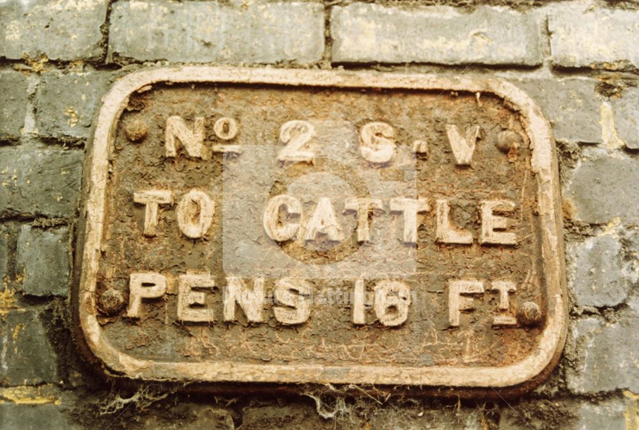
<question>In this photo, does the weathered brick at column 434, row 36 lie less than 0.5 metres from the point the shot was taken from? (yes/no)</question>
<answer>No</answer>
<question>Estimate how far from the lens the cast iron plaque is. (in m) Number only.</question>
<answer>0.824</answer>
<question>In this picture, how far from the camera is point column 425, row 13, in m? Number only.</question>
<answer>0.890</answer>
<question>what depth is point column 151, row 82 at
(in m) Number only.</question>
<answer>0.843</answer>
